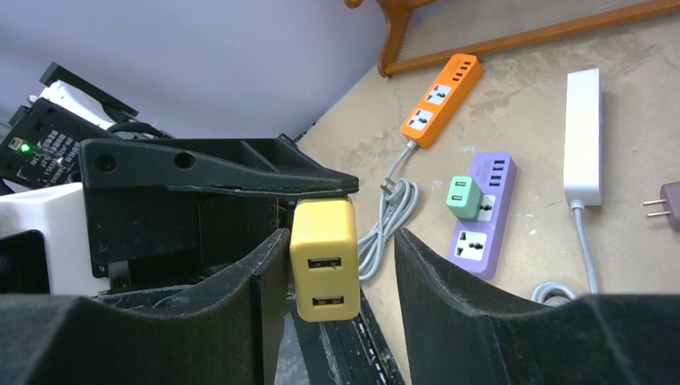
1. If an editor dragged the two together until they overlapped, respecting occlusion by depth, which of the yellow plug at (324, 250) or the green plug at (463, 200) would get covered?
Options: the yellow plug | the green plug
the green plug
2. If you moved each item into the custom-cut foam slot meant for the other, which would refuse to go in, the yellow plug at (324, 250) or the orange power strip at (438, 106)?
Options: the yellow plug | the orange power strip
the orange power strip
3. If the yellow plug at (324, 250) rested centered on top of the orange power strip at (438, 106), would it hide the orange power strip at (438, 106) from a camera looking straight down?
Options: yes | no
no
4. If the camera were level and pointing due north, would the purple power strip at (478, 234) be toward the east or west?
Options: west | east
east
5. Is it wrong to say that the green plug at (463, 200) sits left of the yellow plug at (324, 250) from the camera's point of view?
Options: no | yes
yes
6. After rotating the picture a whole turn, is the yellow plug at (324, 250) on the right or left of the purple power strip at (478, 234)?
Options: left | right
left
